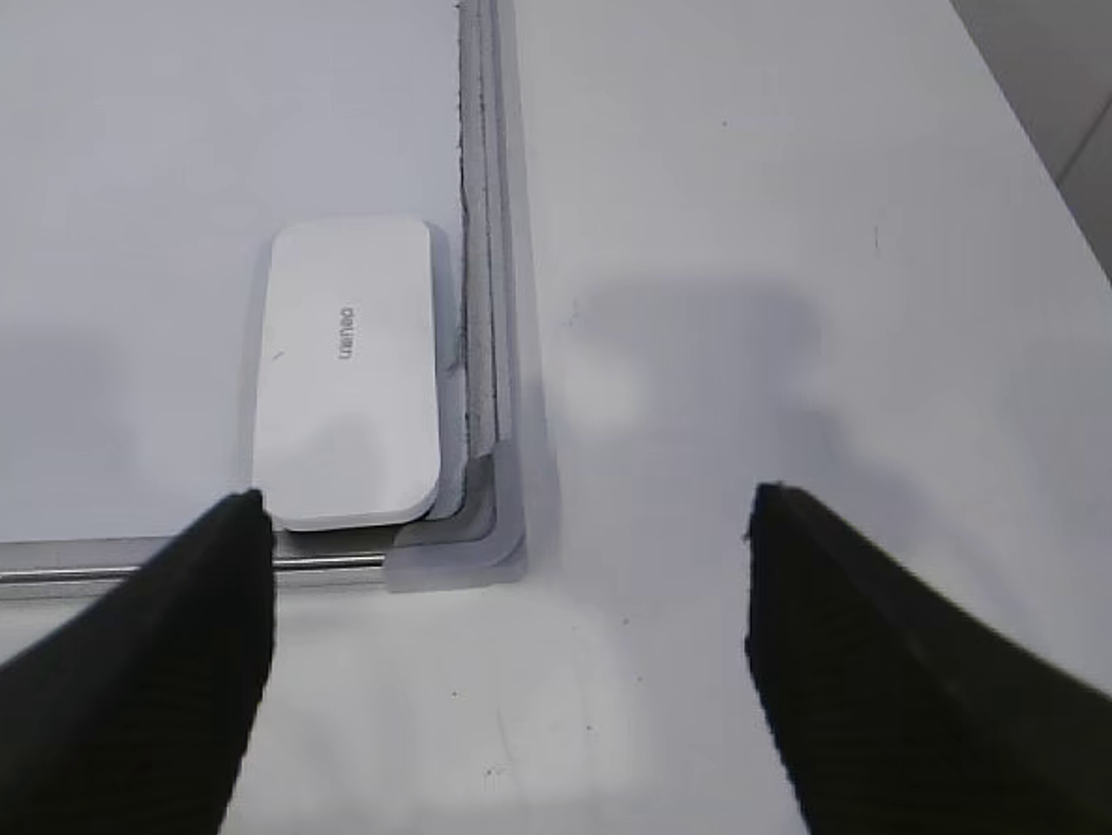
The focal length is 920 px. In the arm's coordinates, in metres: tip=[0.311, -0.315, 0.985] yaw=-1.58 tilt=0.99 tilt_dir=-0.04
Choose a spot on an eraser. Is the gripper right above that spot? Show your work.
Eraser: pixel (349, 372)
Spot straight below the gripper: (476, 770)
Error right in the image ≈ -0.045 m
Error up in the image ≈ 0.127 m
Image right, in the arm's axes = (cos(yaw), sin(yaw)) = (cos(-1.58), sin(-1.58)) = (-0.009, -1.000)
Image up, in the arm's axes = (-sin(yaw), cos(yaw)) = (1.000, -0.009)
Move = error right × image right + error up × image up = -0.045 × (-0.009, -1.000) + 0.127 × (1.000, -0.009) = (0.127, 0.044) m
New position = tip + move = (0.311, -0.315) + (0.127, 0.044) = (0.438, -0.271) m
Distance to move = √(0.127² + 0.044²) = 0.134 m
Lined up (within 0.02 m)? 0.134 ≥ 0.02, so no
